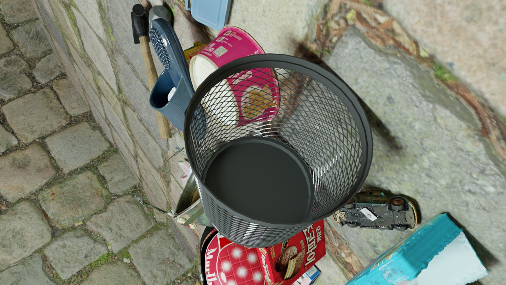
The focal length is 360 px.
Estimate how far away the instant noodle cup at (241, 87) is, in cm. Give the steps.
Endpoints: (225, 26), (267, 120)
True size ≈ 17.7 cm
Apparent size = √((267 − 225)² + (120 − 26)²) = 103 px
Depth = focal length × true size ÷ apparent size = 360 × 17.7 ÷ 103 = 61.9 cm
